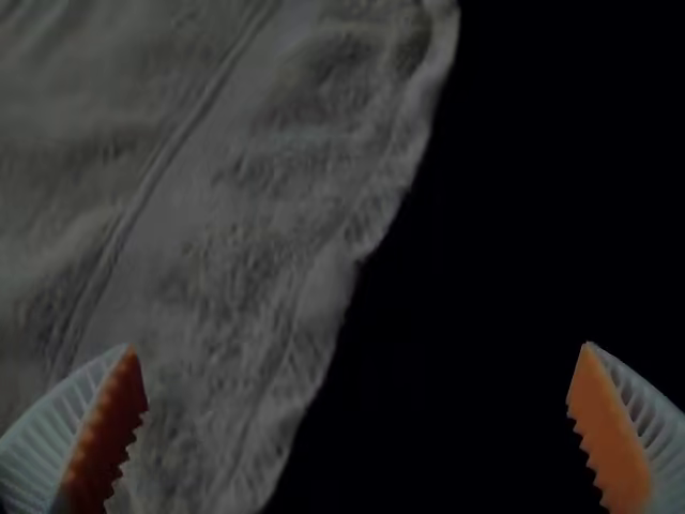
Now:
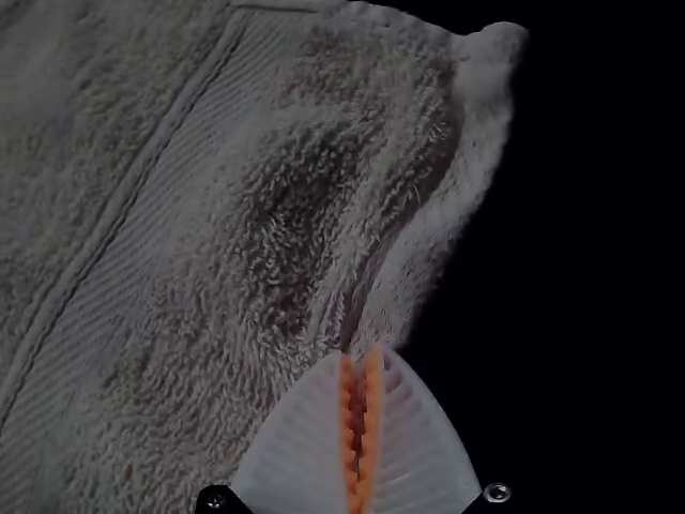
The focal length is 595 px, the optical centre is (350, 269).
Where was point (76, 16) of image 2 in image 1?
out of view
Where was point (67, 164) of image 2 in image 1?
[173, 74]
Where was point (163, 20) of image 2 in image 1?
out of view
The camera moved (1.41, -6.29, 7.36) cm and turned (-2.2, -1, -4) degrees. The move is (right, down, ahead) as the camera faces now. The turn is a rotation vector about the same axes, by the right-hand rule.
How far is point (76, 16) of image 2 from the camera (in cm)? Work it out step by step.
In image 1: out of view, so can't triangulate
Depth ≈ 15.9 cm
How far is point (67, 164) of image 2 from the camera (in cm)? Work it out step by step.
In image 1: (173, 74)
Lens distortion: too large to triangulate
Depth ≈ 13.9 cm
